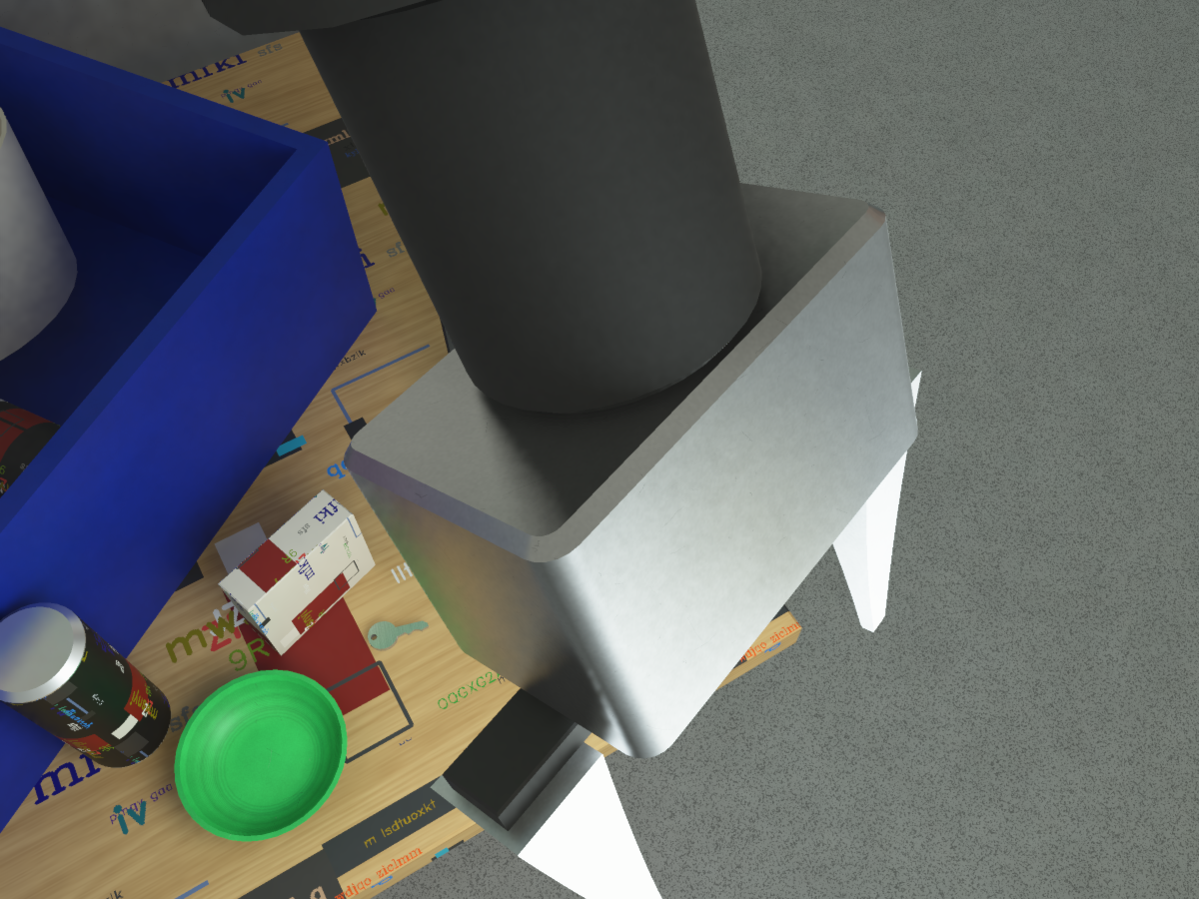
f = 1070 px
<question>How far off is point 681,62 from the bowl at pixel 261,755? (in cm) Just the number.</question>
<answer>59.0</answer>
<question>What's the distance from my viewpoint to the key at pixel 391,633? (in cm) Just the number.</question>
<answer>68.0</answer>
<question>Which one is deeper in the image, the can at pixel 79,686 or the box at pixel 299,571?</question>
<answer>box</answer>
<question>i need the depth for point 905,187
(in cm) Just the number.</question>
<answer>173.9</answer>
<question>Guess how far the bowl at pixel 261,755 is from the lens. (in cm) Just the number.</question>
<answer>64.0</answer>
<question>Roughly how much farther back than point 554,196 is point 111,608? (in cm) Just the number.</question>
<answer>50.1</answer>
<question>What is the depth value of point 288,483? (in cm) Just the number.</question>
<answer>74.0</answer>
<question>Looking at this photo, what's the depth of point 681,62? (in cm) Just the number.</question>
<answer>14.2</answer>
